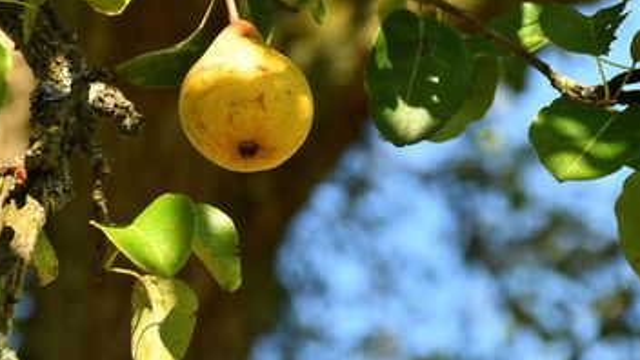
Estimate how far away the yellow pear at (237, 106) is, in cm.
55.0
